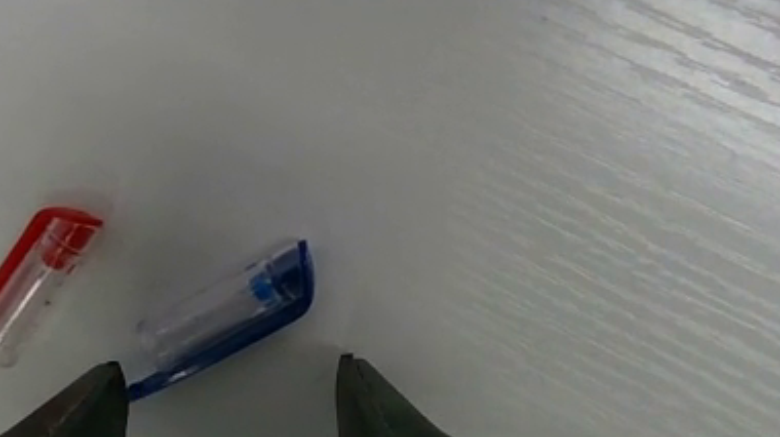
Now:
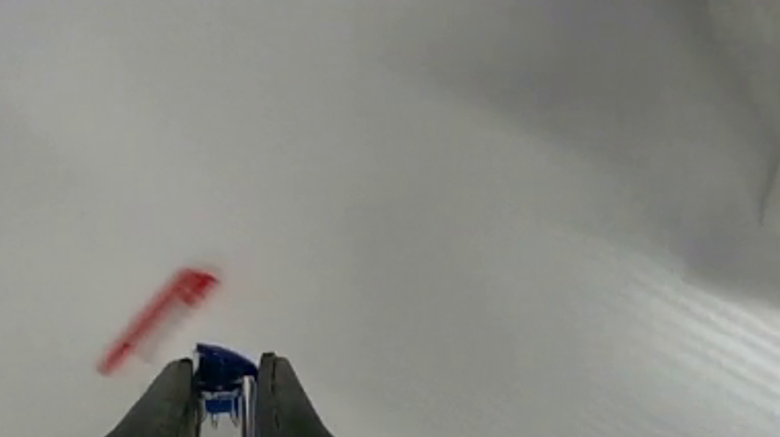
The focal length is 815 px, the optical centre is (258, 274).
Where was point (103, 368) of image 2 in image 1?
out of view
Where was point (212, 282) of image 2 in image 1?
[90, 227]
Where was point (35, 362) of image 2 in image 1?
out of view
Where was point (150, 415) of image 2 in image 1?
on the gripper
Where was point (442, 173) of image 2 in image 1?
out of view
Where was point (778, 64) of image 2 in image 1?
out of view
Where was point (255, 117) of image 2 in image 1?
out of view
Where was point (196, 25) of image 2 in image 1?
out of view
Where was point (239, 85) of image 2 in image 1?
out of view
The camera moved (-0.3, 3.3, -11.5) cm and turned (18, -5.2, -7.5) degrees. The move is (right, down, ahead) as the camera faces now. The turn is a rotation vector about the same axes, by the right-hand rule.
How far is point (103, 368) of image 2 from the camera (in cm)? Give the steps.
Match in image 1: out of view, so can't triangulate
Depth ~ 27.6 cm
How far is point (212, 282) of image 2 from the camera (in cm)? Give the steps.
Match in image 1: (90, 227)
Lens distortion: small
With the camera's turn undone = (90, 227) rotated by (-18, 5.2, 7.5) degrees = (153, 469)
Parallax in y = 469 - 282 = 187 px
Pixels from centre = 469 - 274 = 195 px
Depth = (focal length * move down - pixels from centre * move ahead) / parallax = (815 * 3.3 - 195 * (-11.5)) / 187 = (2689.5 - (-2242.5)) / 187 = 4932 / 187 = 26.4 cm
